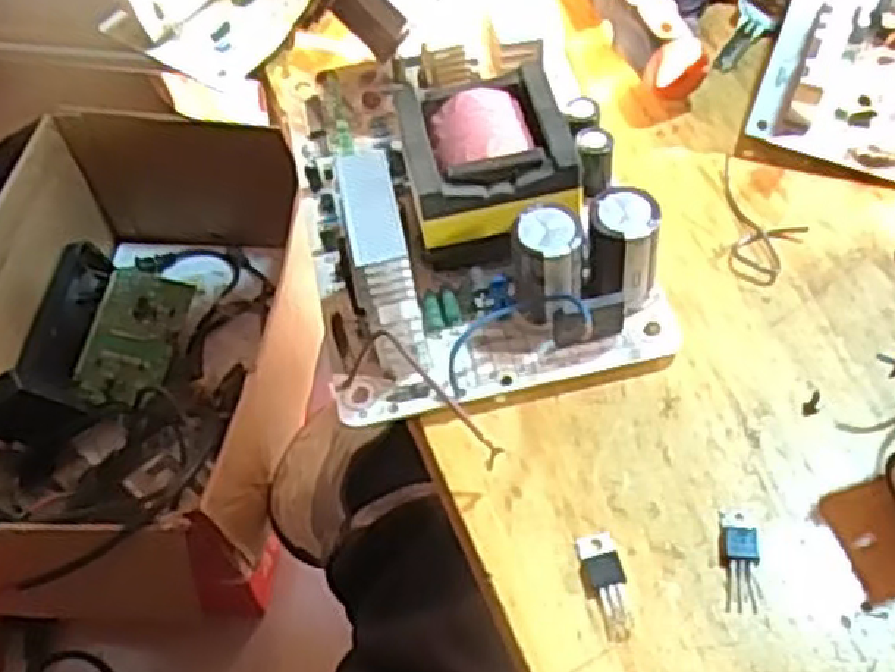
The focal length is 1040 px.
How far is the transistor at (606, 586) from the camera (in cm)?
29.1
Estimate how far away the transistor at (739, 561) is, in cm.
29.2
